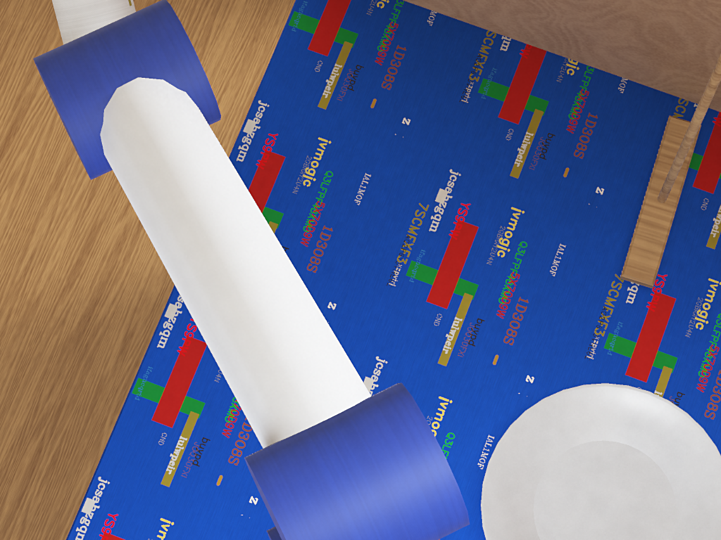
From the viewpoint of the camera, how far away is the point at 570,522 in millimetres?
1733

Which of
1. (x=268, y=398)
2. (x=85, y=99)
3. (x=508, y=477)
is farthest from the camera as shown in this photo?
(x=508, y=477)

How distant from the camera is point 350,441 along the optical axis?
3.882ft

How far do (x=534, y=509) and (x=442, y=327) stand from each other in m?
0.181

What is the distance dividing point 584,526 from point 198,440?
344 mm

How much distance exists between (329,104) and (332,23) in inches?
3.16

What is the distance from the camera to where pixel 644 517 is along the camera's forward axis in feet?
5.689

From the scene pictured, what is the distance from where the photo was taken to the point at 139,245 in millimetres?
2759

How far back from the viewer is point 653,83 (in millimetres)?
1836

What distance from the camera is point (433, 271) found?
1800 millimetres

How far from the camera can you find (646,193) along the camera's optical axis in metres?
1.808

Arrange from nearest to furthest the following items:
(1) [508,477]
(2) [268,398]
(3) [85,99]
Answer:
(2) [268,398] → (3) [85,99] → (1) [508,477]

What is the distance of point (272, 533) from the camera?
5.171 ft

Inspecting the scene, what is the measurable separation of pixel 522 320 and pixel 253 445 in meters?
0.264

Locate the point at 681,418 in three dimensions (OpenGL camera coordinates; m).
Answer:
(0.278, -0.128, -1.738)

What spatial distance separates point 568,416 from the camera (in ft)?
5.734

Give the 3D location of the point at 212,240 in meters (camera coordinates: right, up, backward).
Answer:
(-0.096, 0.020, -1.312)

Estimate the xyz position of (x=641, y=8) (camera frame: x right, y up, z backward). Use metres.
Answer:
(0.237, 0.222, -1.699)

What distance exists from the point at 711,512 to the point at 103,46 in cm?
67.6

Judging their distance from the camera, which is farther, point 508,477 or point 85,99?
point 508,477

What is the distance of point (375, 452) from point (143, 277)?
1602mm

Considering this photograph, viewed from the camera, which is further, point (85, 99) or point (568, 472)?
point (568, 472)
